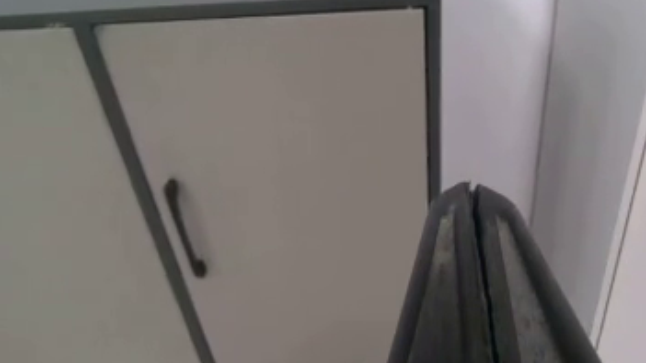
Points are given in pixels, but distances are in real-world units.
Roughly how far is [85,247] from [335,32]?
0.970 feet

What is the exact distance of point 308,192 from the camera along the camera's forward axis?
1.649ft

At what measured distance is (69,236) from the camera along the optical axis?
55.3 centimetres

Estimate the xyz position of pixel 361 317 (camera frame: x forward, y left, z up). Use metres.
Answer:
(0.583, -0.037, -0.132)

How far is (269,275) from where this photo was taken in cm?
56.1

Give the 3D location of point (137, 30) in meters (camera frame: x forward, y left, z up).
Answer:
(0.443, 0.122, 0.100)

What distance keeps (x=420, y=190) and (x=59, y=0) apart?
0.944ft

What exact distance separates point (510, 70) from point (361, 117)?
33.8 centimetres

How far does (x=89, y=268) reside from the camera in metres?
0.572

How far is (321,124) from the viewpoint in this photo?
0.467 metres

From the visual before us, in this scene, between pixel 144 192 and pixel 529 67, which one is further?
pixel 529 67

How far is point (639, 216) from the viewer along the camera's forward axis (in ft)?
1.630

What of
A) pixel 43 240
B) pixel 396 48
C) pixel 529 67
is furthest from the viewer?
pixel 529 67

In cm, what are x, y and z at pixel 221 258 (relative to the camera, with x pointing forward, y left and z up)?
(55.4, 8.8, -6.9)

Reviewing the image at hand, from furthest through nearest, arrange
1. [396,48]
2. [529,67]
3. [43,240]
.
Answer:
[529,67] > [43,240] > [396,48]

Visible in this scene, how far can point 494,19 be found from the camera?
68.9 cm

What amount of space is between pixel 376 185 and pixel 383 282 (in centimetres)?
10.9

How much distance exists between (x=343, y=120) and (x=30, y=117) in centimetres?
22.8

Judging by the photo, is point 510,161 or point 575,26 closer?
point 575,26

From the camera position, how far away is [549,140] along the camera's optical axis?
72.2 cm

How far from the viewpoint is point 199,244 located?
0.546 meters

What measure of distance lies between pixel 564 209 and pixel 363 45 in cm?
37.0

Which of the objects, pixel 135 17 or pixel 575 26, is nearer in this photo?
pixel 135 17
